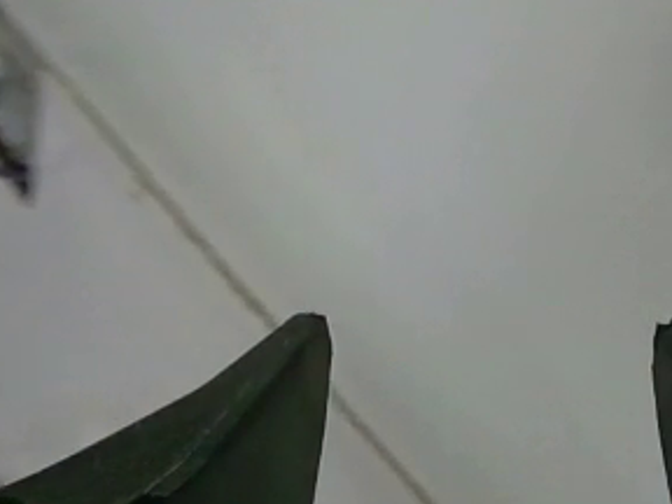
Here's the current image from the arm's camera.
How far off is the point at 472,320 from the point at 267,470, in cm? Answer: 29.9
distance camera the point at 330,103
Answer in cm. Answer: 43.8
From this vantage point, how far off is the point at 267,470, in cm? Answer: 11.4
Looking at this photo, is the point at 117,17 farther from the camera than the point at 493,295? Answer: yep
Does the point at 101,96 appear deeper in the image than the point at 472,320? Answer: yep
